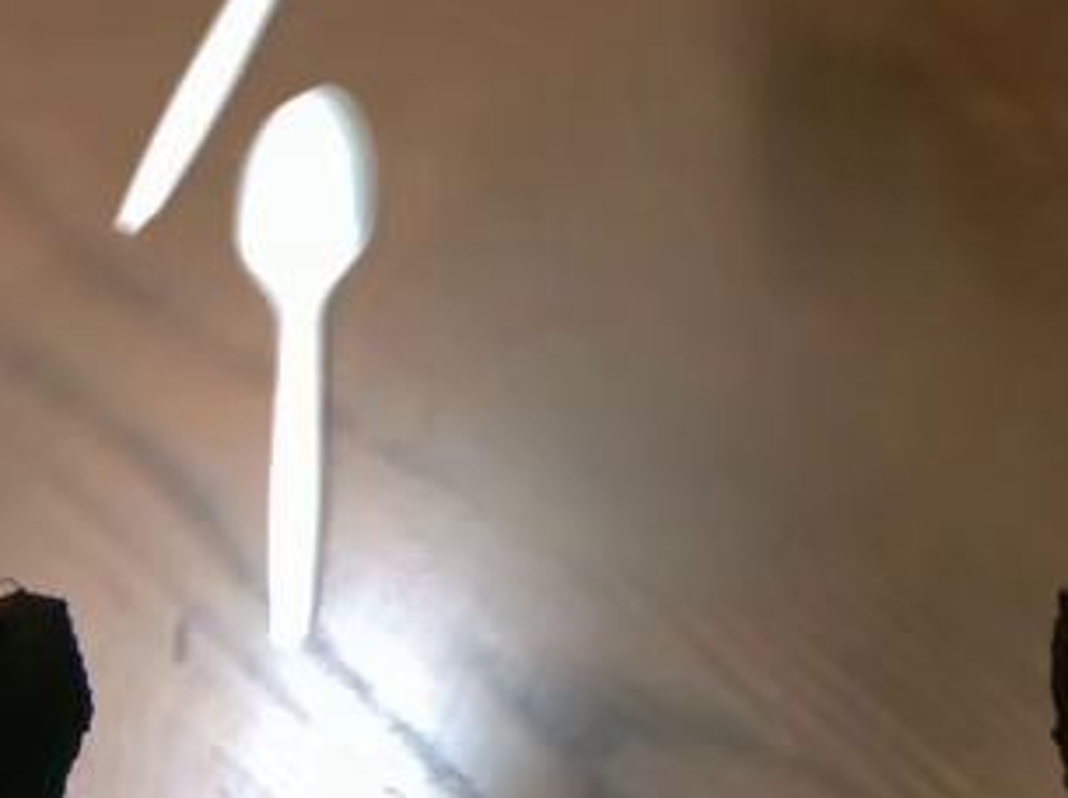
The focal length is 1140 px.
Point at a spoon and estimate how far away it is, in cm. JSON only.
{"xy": [309, 169], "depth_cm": 35.8}
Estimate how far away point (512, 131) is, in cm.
35.4
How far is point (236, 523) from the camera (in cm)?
35.3
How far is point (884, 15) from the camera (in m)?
0.35
